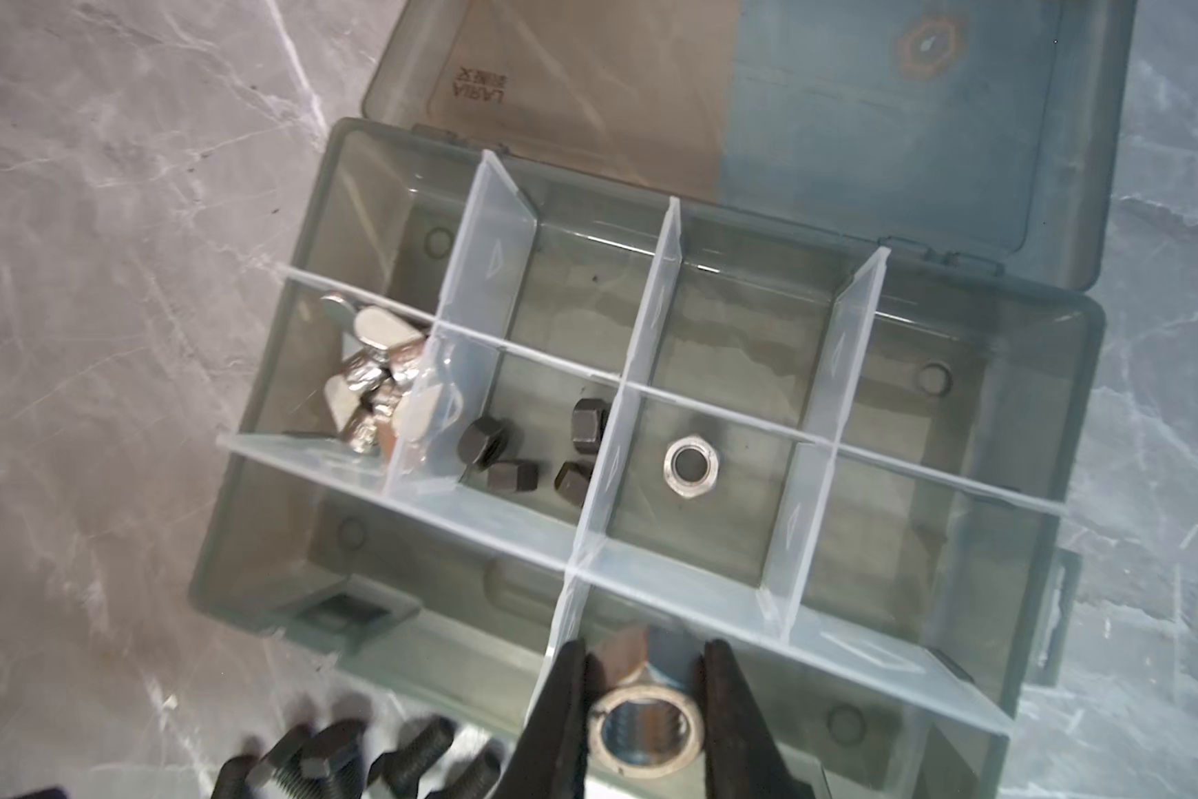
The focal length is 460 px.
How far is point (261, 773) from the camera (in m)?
0.205
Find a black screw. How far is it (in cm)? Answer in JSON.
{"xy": [277, 767], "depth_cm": 20.7}
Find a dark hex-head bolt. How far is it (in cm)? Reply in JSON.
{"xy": [484, 437], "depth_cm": 20.1}
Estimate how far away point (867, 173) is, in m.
0.210
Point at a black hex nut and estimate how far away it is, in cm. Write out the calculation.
Location: (511, 474)
Opposite edges: (487, 476), (538, 476)
Span in the image = 538 - 487 = 51 px
Actual span: about 2.1 cm
Depth = focal length * actual span / span in the image = 460 * 2.1 / 51 = 18.9 cm
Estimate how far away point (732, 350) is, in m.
0.211
